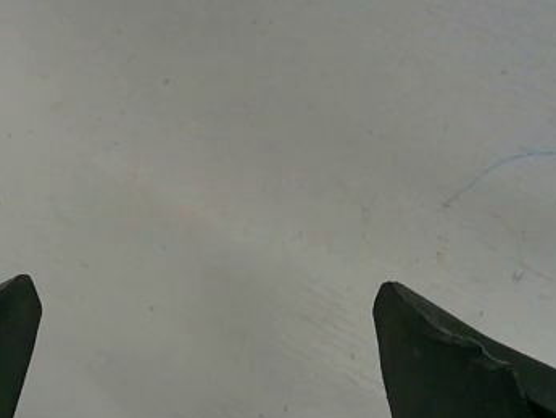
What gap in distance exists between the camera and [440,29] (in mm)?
298

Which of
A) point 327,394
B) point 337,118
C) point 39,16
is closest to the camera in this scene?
point 327,394

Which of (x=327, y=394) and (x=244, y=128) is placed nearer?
(x=327, y=394)

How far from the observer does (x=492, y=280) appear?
258mm

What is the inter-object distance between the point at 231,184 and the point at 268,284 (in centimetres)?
4.9

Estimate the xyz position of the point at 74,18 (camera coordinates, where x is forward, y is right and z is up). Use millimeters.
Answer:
(324, -106, 99)

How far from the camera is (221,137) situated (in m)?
0.29

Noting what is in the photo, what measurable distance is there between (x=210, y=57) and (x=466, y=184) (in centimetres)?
13.3

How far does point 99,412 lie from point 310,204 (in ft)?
0.41

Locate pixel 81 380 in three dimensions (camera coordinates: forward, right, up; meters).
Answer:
(0.261, -0.084, -0.073)

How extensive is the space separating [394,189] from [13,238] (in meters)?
0.17

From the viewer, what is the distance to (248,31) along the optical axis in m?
0.31

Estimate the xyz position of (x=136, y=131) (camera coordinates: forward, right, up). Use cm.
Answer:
(29.8, -6.8, 3.7)

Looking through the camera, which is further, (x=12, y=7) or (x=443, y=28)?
(x=12, y=7)

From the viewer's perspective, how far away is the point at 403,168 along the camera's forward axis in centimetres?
27.8

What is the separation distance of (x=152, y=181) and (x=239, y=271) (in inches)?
2.36

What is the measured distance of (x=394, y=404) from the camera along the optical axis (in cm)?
13.8

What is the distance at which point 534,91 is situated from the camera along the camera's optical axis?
0.28m

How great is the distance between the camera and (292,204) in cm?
27.8

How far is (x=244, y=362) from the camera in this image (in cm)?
25.7

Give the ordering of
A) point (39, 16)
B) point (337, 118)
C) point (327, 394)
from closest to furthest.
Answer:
point (327, 394), point (337, 118), point (39, 16)

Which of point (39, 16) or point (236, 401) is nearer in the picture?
point (236, 401)

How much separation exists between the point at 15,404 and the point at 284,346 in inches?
5.48
